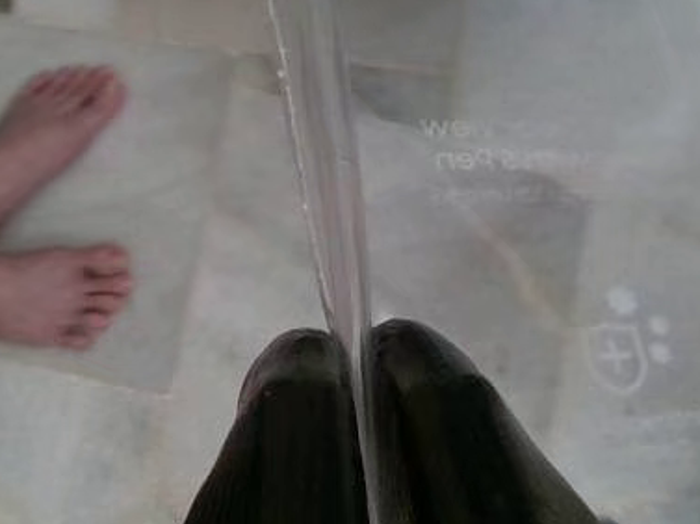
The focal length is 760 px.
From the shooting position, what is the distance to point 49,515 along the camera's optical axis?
0.698m

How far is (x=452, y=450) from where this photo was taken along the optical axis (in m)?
0.068

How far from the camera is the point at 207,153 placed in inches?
27.51

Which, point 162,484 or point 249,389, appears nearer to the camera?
point 249,389

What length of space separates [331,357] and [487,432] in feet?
0.071

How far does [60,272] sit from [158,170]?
13.2cm

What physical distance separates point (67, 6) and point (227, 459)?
78.8 centimetres

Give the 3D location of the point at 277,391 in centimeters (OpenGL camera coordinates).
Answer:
(-0.7, -1.3, -7.5)

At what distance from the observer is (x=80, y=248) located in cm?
70.0

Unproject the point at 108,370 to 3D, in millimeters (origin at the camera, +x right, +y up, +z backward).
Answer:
(-227, -102, -696)

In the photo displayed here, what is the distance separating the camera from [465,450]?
0.222 feet

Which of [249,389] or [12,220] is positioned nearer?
[249,389]

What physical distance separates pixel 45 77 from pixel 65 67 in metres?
0.022

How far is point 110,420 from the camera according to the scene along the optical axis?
2.273 ft

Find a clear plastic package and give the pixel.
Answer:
(589, 223)

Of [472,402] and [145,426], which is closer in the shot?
[472,402]

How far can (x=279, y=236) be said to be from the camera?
2.226 ft

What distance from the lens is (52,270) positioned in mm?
679
